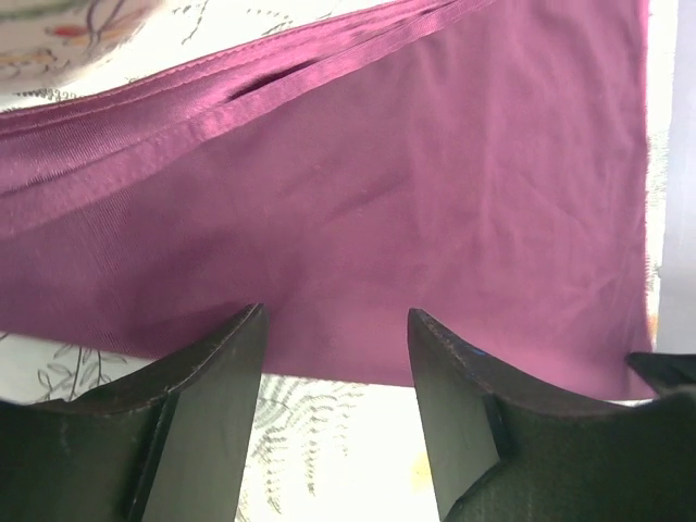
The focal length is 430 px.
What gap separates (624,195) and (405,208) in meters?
0.26

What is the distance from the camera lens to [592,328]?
35.6 centimetres

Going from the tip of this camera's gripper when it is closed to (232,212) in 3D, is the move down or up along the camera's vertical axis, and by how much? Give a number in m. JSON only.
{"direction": "up", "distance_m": 0.036}

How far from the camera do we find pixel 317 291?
0.566ft

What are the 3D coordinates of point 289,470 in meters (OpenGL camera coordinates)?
(-0.022, -0.091, -0.189)

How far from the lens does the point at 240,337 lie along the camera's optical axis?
115mm

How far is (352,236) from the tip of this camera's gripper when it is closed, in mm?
43

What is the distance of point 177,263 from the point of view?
0.449 ft

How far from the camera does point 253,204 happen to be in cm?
14.9

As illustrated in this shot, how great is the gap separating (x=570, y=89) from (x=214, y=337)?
273 millimetres

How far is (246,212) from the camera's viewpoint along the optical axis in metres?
0.15

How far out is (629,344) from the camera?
41.9cm

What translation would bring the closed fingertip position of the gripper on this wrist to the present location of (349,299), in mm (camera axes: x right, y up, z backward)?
(6, 3, -34)

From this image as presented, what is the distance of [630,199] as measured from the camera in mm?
360

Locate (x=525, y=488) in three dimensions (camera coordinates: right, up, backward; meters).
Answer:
(0.027, -0.032, -0.061)

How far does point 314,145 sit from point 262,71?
1.22 inches

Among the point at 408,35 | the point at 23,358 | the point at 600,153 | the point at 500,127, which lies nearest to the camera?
the point at 23,358

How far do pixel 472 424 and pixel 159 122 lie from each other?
0.12 m

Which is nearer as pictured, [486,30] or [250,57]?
[250,57]

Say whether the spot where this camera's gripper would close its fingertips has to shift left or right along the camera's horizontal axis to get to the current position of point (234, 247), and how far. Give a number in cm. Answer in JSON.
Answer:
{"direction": "left", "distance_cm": 3.5}

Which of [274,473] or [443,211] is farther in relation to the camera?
[443,211]

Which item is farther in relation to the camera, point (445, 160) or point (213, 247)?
point (445, 160)

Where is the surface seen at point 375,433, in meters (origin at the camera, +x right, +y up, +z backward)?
(0.019, -0.087, -0.219)

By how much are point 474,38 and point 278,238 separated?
0.459 feet

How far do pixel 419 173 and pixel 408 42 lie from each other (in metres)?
0.06

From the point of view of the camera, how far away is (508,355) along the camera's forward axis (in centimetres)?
27.7

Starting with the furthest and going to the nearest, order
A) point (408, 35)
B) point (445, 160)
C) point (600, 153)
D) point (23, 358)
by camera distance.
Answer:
point (600, 153) > point (445, 160) > point (408, 35) > point (23, 358)
